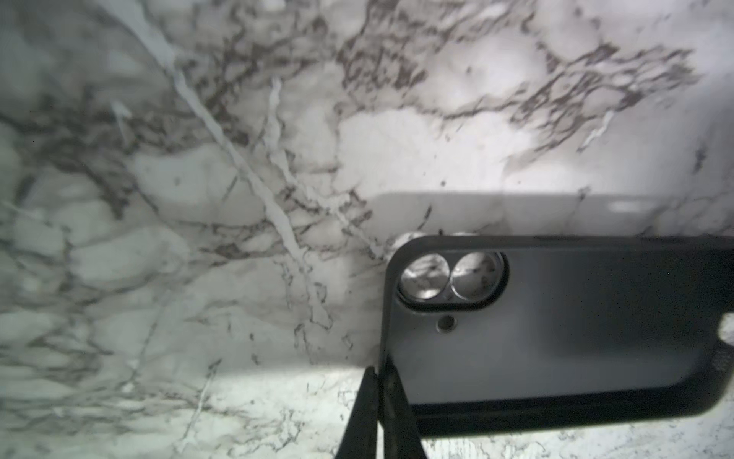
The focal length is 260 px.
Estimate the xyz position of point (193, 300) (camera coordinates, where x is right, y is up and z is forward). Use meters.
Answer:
(-0.061, -0.020, 0.086)

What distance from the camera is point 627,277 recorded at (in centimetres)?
10.2

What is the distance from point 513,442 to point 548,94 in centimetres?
14.8

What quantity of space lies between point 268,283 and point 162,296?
3.4 cm

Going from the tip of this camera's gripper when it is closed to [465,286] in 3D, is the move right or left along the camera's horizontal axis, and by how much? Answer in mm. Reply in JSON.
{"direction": "right", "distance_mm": 34}

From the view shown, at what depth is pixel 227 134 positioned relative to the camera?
7.4 centimetres

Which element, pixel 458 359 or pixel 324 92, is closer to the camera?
pixel 324 92

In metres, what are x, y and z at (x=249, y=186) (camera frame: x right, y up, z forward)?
(-0.039, 0.014, 0.078)

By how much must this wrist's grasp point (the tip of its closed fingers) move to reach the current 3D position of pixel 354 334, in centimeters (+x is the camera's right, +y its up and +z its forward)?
(-0.8, 1.5, 0.4)

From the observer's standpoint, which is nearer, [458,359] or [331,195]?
[331,195]

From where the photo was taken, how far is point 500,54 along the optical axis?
0.078m

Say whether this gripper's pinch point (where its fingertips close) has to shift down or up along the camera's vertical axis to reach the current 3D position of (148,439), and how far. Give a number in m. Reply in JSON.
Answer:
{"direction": "down", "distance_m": 0.022}

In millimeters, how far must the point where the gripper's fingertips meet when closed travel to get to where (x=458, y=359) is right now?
35

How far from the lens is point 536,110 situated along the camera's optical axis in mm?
84

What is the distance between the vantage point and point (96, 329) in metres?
0.084

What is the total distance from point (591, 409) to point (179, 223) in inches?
7.27

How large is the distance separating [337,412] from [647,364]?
0.476 ft

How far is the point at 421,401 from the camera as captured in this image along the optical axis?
10.6 cm

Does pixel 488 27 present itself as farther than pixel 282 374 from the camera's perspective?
No

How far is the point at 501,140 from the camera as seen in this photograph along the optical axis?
85mm

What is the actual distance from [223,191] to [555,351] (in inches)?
5.48

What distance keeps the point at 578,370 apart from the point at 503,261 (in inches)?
2.63

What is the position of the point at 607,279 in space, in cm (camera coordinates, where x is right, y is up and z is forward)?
(9.1, -1.6, 10.1)

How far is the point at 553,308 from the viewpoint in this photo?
102 mm

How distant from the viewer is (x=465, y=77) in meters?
0.078
